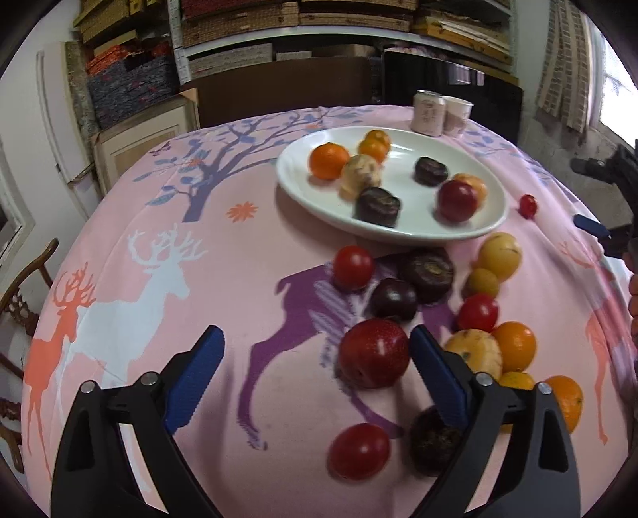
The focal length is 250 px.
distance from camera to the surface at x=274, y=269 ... 0.191 m.
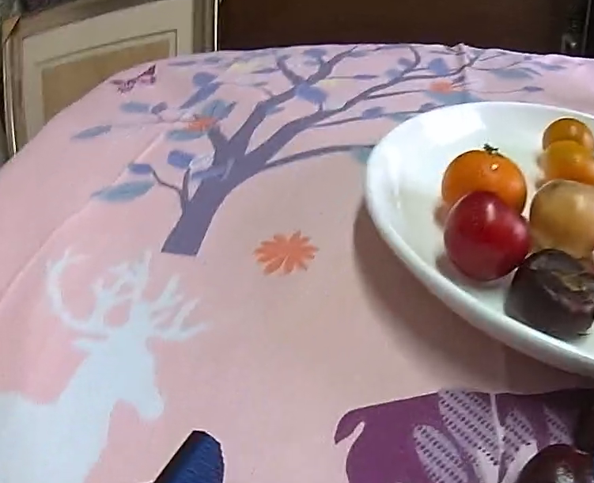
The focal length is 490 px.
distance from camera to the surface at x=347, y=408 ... 0.177 m.
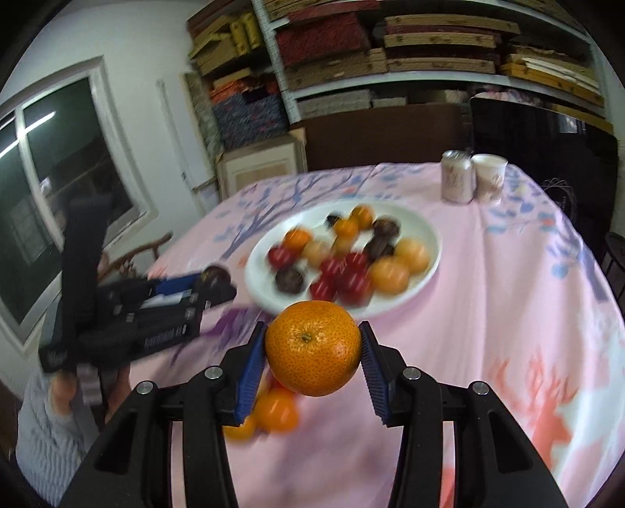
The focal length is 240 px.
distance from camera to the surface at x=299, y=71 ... 0.941 m.
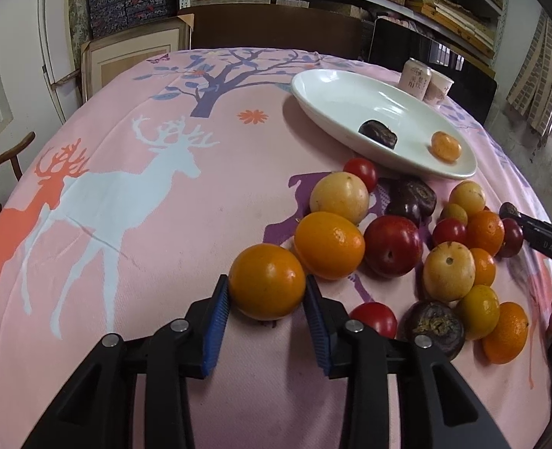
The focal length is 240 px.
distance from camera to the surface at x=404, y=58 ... 1.836 m.
